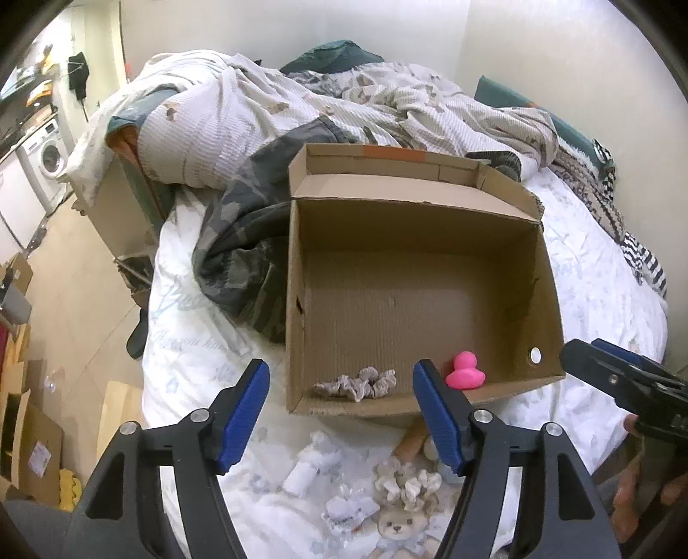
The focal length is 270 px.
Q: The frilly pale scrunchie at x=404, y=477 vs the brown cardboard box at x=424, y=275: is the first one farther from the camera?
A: no
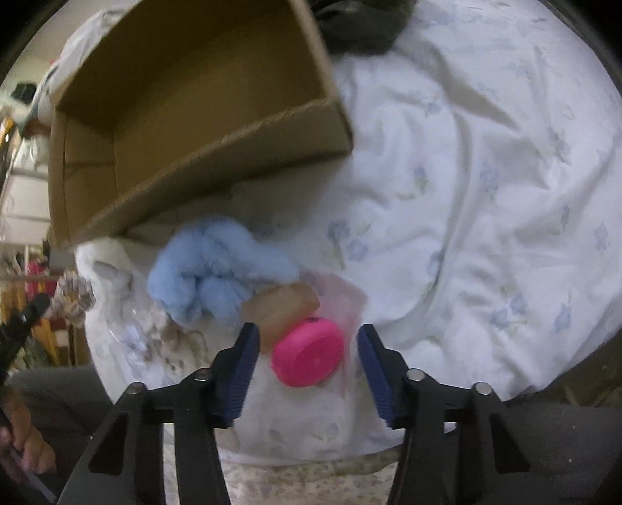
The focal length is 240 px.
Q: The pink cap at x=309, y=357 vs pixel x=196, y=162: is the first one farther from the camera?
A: yes
